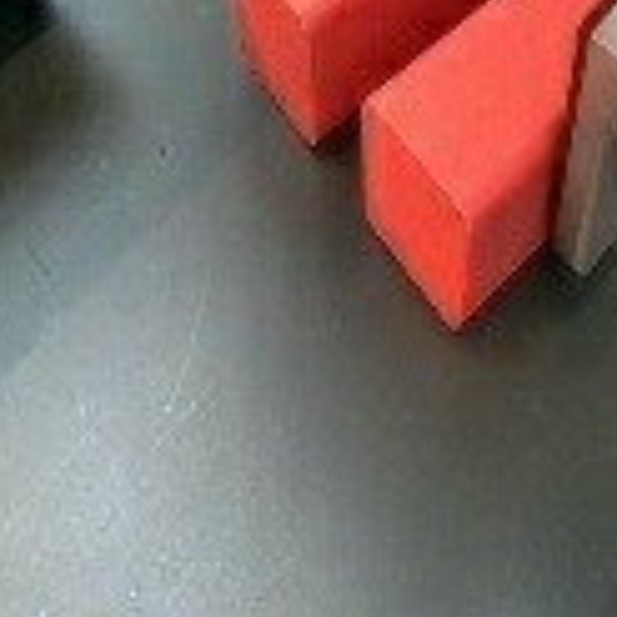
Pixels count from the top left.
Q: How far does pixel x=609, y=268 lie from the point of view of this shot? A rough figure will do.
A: 13 cm
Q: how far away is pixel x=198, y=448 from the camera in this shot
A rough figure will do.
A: 13 cm
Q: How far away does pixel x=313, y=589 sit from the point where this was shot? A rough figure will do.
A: 12 cm
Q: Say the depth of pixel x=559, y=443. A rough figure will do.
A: 12 cm
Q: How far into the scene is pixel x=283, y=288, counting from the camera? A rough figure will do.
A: 14 cm
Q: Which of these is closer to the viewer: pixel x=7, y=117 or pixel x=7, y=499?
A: pixel x=7, y=499
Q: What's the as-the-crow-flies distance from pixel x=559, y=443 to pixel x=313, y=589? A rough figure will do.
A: 4 cm
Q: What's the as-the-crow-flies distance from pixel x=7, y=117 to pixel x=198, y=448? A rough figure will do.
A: 6 cm
